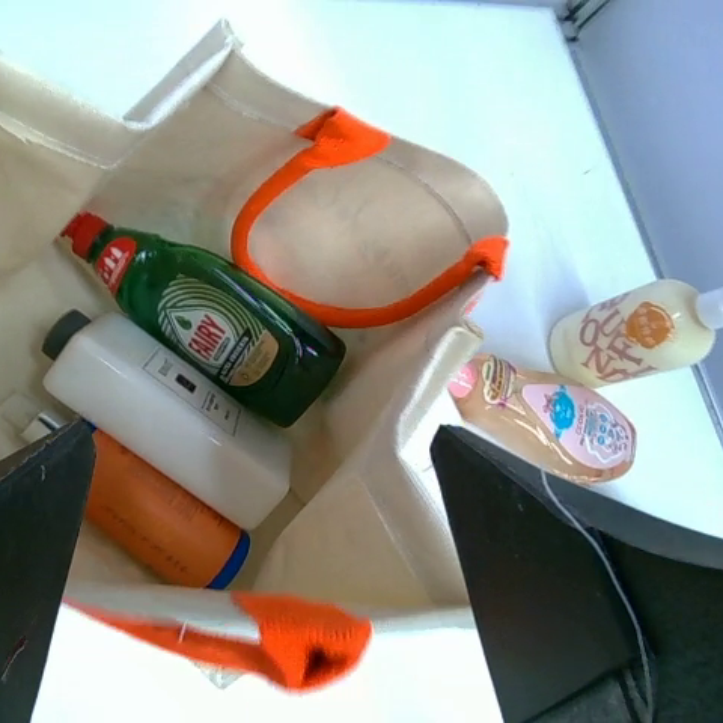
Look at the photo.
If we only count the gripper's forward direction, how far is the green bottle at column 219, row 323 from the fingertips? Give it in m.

Roughly 0.191 metres.

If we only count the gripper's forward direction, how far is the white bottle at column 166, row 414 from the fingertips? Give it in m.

Roughly 0.130 metres.

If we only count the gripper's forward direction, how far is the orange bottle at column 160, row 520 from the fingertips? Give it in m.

Roughly 0.081 metres.

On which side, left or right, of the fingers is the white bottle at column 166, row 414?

Left.

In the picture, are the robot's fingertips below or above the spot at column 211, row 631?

Above.

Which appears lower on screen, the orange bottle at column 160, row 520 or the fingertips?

The orange bottle at column 160, row 520.

